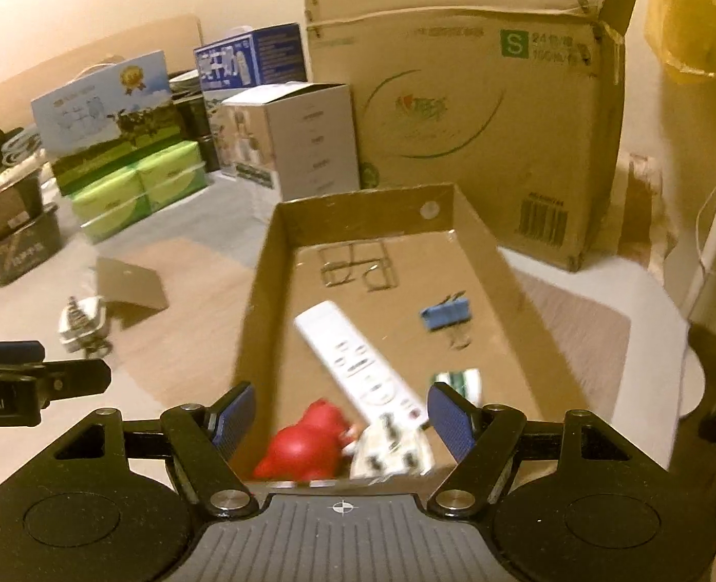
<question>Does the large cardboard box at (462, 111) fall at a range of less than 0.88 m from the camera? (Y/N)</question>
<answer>Y.</answer>
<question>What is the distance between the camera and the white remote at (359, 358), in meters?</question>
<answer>0.300 m.</answer>
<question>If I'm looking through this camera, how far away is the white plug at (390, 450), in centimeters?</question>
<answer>22.5 cm.</answer>
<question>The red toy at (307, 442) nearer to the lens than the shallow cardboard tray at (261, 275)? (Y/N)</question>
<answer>Y.</answer>
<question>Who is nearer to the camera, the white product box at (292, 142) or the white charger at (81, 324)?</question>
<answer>The white charger.</answer>
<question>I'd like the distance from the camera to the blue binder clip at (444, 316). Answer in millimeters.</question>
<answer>335 mm.</answer>
